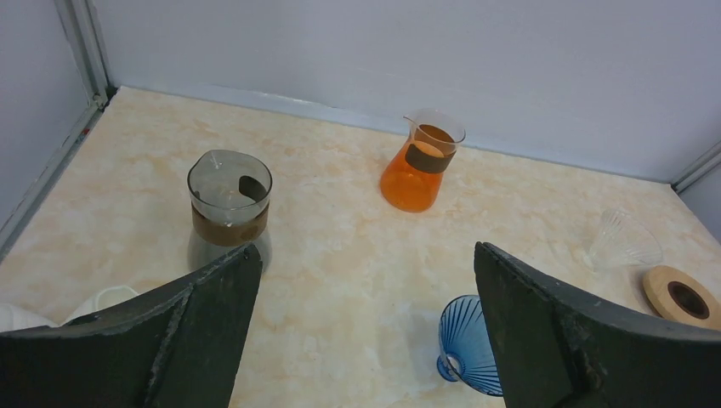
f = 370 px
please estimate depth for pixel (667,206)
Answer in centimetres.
~75.9 centimetres
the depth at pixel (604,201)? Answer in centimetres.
~70.9 centimetres
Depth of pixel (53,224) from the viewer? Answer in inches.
~15.3 inches
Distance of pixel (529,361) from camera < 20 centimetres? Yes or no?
yes
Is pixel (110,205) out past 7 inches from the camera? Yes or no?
yes
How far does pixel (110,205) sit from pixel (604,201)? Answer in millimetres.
~814 millimetres
